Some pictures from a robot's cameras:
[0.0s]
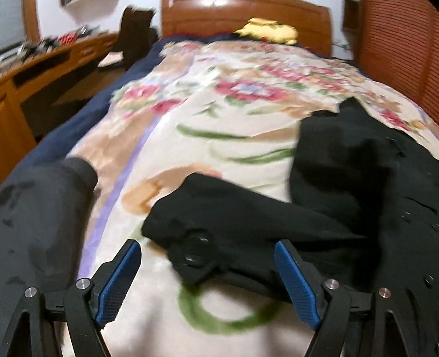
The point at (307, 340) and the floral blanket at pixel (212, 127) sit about 312 mm from each other.
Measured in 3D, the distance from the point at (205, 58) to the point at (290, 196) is 883 mm.
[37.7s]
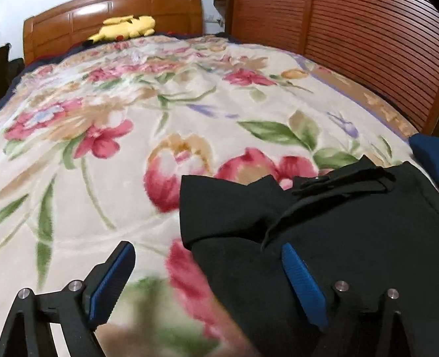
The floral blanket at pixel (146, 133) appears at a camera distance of 263 mm.
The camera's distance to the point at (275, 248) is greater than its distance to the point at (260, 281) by 25 mm.
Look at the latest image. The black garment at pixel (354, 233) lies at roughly 148 mm from the camera.
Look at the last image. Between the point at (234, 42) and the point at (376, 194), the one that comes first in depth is the point at (376, 194).
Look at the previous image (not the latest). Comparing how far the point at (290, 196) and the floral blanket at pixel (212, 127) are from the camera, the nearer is the point at (290, 196).
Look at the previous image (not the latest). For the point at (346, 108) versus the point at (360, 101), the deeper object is the point at (360, 101).
